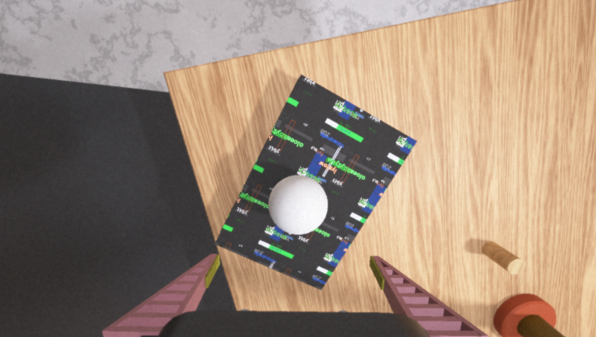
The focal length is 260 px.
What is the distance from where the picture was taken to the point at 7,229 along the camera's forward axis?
0.21 meters

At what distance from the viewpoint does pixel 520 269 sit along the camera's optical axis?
0.36m

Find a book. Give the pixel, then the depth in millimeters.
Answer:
(327, 157), 322 millimeters

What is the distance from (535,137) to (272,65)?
370 mm

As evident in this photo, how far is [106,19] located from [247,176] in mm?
1047

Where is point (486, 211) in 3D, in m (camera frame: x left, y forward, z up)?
(-0.277, 0.394, -0.064)

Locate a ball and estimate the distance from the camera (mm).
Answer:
[298, 204], 265 mm

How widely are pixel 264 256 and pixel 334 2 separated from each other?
1011mm

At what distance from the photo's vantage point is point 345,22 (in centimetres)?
102.9

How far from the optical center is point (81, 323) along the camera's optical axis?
254 mm

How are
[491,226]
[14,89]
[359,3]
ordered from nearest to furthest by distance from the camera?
[14,89]
[491,226]
[359,3]

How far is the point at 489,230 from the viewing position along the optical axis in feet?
1.32

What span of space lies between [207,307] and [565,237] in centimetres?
65.1

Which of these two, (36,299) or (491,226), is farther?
(491,226)

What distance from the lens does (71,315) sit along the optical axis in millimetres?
246

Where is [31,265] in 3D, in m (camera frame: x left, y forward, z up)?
(0.231, 0.220, -0.084)

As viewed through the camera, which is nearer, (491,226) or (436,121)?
(436,121)

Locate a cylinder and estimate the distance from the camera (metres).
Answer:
(503,258), 0.371 metres

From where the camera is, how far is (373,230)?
0.39m

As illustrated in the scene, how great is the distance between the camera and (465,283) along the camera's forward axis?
0.42 m
